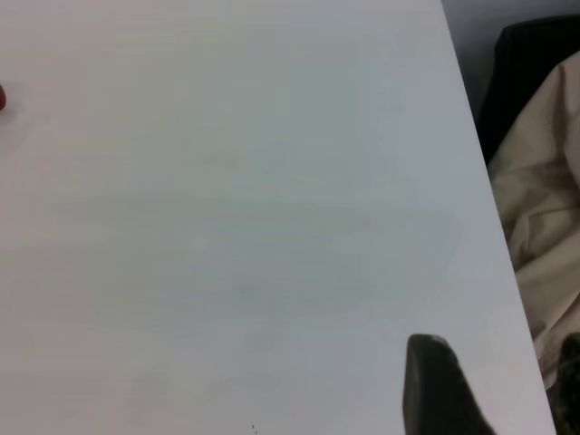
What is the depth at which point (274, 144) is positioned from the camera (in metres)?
0.55

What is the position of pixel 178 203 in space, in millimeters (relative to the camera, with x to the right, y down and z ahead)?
(-97, -17, 503)

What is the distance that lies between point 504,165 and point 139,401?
55.6cm

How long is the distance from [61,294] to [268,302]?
0.17 m

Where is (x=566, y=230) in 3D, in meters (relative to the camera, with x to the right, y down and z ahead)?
(0.341, 0.010, 0.674)

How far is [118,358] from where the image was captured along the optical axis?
427 millimetres

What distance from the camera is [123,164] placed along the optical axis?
51.9 cm

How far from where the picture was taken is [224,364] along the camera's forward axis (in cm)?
43.1

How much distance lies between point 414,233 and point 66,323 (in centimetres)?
30.7

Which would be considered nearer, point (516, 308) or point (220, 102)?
point (516, 308)

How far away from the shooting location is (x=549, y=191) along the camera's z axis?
700 millimetres

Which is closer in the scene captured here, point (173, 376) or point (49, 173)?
point (173, 376)

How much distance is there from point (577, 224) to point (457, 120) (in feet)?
0.72

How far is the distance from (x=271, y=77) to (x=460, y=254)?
26.8 cm

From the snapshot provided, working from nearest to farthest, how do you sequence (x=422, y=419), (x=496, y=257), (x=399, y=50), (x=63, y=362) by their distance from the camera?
(x=422, y=419), (x=63, y=362), (x=496, y=257), (x=399, y=50)

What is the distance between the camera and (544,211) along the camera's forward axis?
697mm

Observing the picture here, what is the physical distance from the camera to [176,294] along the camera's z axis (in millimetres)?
458

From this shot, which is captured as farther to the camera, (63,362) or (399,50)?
(399,50)

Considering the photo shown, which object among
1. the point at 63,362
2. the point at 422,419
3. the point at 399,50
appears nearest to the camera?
the point at 422,419

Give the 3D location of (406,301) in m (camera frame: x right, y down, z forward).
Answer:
(0.103, 0.068, 0.471)

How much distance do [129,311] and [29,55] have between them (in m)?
0.31

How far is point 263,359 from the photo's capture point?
436mm

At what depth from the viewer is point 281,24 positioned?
632 millimetres
